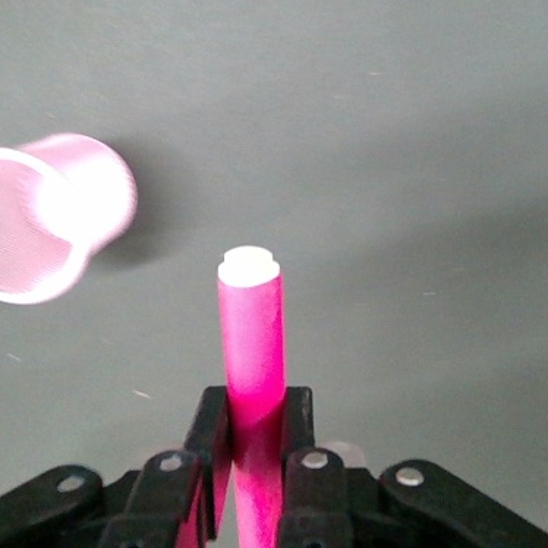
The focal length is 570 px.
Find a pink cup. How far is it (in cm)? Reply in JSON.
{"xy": [27, 221], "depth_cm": 40.5}
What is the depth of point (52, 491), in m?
0.107
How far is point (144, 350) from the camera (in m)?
0.438
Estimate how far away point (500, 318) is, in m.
0.416
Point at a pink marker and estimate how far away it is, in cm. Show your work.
Location: (252, 349)
Opposite edges: (231, 411), (283, 410)
Size in pixels = √((283 - 231)² + (411 - 410)²) = 52 px
Actual size ≈ 1.4 cm
Distance = focal length · actual size / size in pixels = 570 · 1.4 / 52 = 15.3 cm
